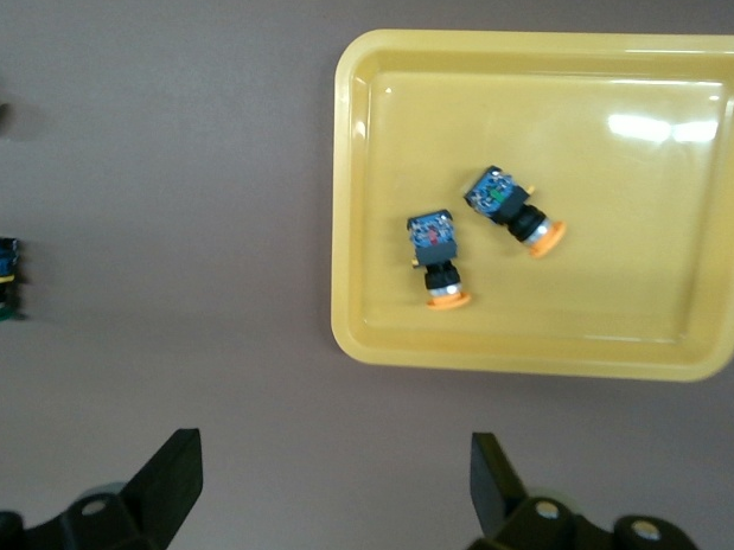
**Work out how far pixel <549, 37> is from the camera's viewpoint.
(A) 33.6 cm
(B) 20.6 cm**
A

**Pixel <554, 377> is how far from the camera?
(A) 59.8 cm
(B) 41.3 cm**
B

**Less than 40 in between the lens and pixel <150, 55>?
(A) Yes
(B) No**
A

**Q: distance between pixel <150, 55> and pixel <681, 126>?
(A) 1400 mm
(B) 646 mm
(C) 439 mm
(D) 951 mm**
C

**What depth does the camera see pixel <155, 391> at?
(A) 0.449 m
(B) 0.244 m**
A

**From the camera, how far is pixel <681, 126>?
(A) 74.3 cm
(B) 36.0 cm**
B

